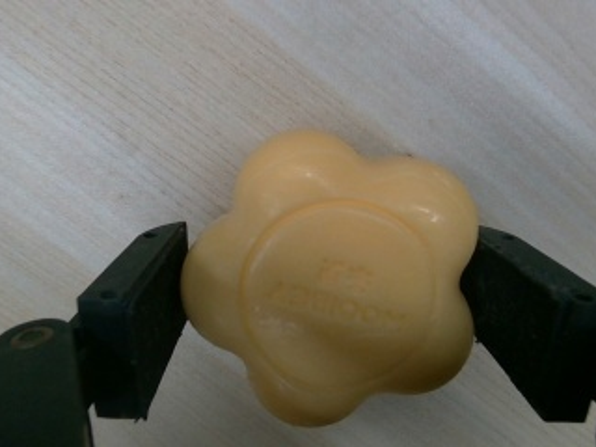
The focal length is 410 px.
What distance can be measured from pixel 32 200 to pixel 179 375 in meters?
0.066

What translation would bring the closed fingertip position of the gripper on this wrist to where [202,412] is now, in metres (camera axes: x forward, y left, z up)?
(0.011, 0.035, -0.052)

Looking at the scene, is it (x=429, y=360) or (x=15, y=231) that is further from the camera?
(x=15, y=231)

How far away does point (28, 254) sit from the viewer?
11.5 cm

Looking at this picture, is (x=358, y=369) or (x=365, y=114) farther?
(x=365, y=114)

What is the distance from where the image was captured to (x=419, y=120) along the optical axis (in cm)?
10.8

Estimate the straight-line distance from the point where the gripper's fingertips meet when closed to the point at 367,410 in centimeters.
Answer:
5.4

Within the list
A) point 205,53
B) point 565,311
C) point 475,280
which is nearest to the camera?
point 565,311

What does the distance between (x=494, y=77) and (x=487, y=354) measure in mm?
78

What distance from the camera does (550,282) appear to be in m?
0.067

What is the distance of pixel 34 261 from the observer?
0.378 feet

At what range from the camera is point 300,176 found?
7.0 centimetres

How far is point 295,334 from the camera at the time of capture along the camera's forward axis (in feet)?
0.232

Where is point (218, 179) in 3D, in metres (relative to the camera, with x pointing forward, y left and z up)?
(0.111, 0.022, 0.012)

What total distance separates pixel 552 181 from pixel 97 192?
0.125m

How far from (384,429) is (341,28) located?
11.6 centimetres

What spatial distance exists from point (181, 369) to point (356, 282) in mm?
77

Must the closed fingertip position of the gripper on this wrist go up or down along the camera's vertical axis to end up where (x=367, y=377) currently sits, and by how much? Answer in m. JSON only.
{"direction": "down", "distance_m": 0.021}

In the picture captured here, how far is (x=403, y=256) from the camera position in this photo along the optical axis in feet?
0.224

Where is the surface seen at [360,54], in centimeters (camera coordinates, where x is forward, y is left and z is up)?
(10.5, -1.6, 4.4)

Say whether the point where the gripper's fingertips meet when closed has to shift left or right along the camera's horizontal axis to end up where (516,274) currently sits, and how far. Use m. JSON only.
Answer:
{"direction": "right", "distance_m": 0.033}

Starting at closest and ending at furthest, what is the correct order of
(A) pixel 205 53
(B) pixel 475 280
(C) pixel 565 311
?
(C) pixel 565 311
(B) pixel 475 280
(A) pixel 205 53

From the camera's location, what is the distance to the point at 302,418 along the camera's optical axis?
3.05 inches

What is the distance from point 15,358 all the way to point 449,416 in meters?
0.116

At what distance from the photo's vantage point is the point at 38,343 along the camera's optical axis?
6.2 cm

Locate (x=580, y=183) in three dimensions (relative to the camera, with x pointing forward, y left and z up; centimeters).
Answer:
(11.1, -7.6, 1.1)
